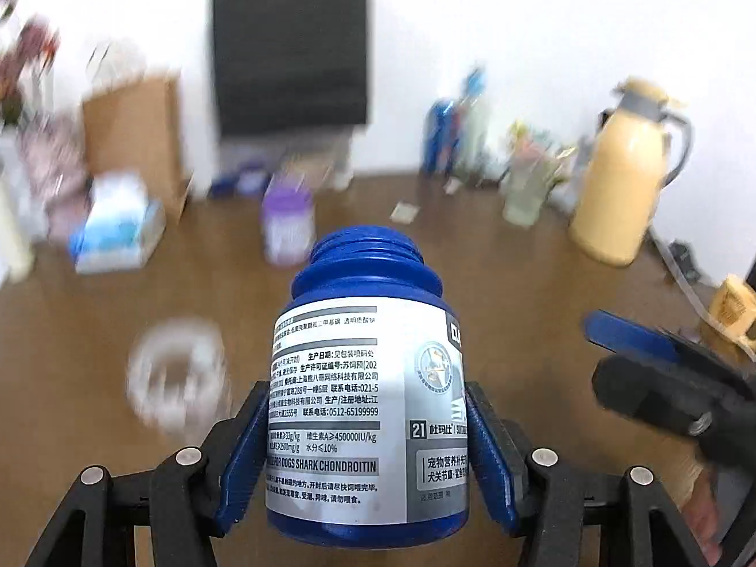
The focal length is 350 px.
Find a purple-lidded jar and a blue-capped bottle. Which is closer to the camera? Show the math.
Purple-lidded jar: pixel (287, 214), depth: about 40.1 cm
Blue-capped bottle: pixel (366, 453), depth: about 7.7 cm
Compare the depths: 7.7 < 40.1
Answer: blue-capped bottle
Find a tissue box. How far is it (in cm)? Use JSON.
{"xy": [117, 245], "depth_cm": 40.3}
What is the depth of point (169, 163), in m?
0.497
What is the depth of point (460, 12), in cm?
54.8
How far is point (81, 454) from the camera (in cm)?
21.5
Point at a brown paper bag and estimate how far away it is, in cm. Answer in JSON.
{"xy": [131, 121], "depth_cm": 44.4}
